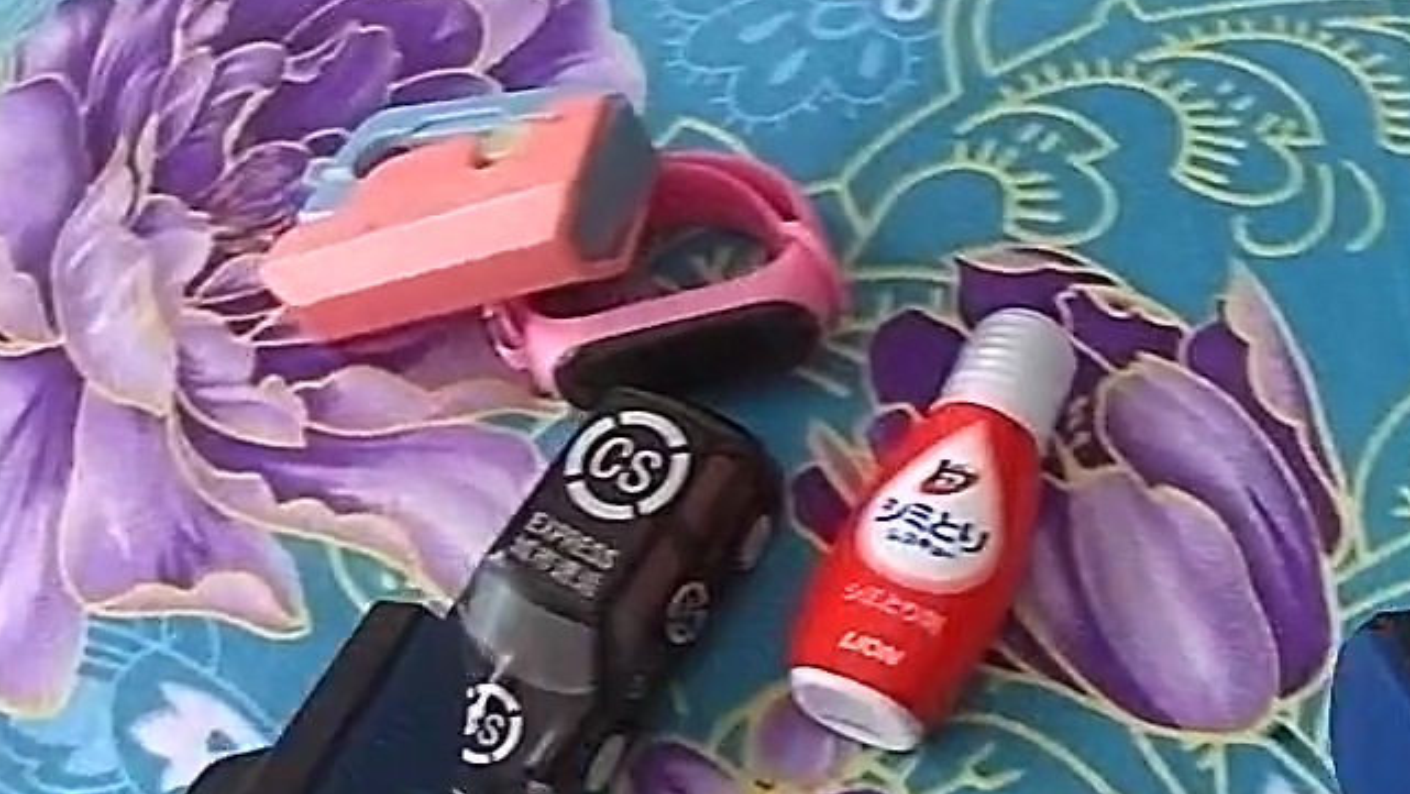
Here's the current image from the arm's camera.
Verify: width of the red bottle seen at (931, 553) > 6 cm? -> No.
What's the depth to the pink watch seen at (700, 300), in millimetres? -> 218 mm or so.
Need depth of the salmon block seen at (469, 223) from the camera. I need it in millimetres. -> Approximately 211 mm.
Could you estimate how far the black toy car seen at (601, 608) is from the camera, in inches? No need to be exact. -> Roughly 7 in.
